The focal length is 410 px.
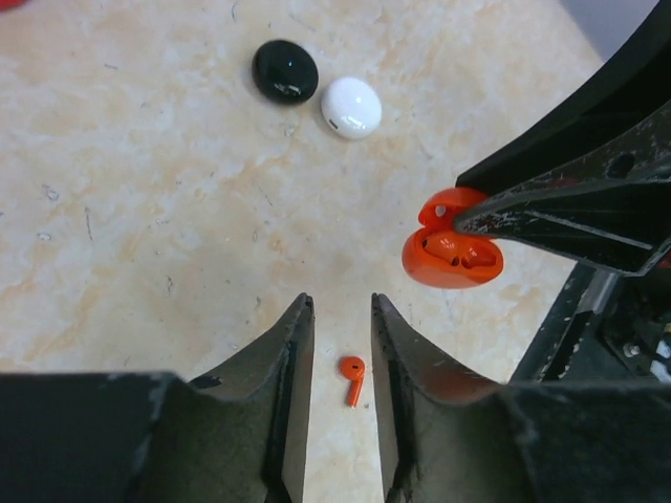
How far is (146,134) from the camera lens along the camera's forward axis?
0.256 meters

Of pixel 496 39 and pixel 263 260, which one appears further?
pixel 496 39

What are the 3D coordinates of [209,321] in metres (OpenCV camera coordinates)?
(-0.079, 0.041, 0.245)

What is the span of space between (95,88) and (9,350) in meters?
0.158

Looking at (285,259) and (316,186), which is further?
(316,186)

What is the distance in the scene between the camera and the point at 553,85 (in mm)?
467

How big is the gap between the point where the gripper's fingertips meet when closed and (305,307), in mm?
24

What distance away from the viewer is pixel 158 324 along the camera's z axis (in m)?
0.233

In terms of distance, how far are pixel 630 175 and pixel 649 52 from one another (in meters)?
0.041

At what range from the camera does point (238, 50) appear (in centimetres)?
29.9

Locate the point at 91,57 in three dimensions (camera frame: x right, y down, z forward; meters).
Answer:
(-0.156, -0.122, 0.253)

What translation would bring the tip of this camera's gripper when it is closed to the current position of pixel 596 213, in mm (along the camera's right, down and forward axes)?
(99, -34, 10)

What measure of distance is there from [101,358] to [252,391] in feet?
0.637

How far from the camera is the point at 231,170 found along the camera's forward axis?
0.899ft

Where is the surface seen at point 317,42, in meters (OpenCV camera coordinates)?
(-0.019, -0.171, 0.333)

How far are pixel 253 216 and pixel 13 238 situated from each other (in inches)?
5.11

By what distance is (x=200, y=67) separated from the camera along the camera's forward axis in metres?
0.283

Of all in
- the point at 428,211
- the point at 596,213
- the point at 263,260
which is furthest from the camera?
the point at 263,260

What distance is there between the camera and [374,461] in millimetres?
268

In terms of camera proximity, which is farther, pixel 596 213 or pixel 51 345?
pixel 51 345

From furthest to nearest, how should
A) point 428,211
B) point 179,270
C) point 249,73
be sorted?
point 249,73, point 179,270, point 428,211

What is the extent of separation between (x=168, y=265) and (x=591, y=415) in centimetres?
24.3

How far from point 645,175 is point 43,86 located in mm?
298

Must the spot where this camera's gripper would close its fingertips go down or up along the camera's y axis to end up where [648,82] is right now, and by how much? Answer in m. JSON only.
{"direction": "up", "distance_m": 0.075}

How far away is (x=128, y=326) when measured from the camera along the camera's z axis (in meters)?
0.226

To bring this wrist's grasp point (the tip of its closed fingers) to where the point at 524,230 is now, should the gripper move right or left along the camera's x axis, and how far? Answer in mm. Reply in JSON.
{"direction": "right", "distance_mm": 80}

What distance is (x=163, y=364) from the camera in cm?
22.9
